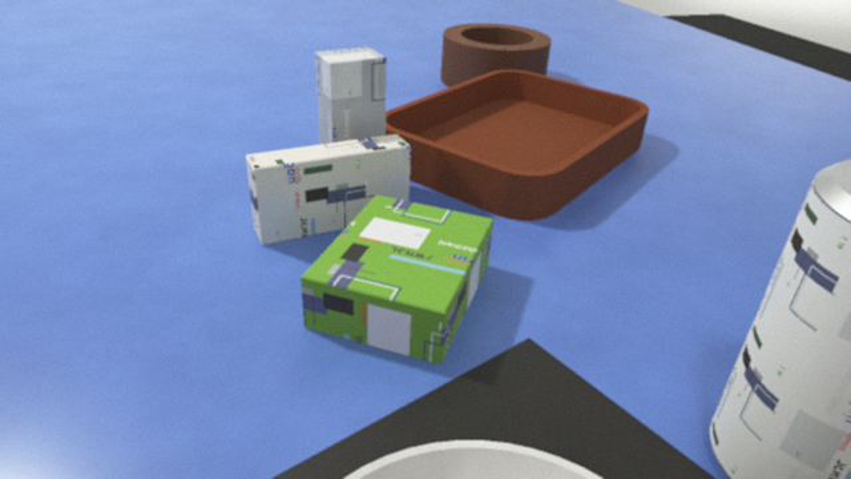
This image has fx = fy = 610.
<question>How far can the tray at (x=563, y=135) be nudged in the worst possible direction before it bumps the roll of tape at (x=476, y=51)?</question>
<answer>1.4 centimeters</answer>
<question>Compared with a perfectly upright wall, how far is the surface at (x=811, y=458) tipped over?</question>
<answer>0°</answer>
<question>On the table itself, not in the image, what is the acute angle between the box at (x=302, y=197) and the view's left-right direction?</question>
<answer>26°</answer>
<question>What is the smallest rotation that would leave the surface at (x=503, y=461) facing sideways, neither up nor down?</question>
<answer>33°</answer>
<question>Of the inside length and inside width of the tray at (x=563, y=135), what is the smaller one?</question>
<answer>14.0 centimeters</answer>
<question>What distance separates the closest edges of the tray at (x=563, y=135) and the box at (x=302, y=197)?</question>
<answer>3.3 centimeters</answer>
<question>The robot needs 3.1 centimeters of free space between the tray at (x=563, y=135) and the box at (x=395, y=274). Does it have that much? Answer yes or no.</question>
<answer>Yes</answer>
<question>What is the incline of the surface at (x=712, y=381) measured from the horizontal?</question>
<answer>0°</answer>
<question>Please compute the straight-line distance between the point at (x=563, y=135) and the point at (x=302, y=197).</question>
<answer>25.8 centimeters</answer>
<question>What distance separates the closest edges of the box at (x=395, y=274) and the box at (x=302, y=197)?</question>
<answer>1.9 centimeters</answer>
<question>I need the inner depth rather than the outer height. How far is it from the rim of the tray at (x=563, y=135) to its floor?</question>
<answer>2.7 centimeters</answer>
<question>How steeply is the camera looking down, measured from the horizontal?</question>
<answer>32°</answer>
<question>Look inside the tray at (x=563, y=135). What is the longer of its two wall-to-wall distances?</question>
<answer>19.4 centimeters</answer>
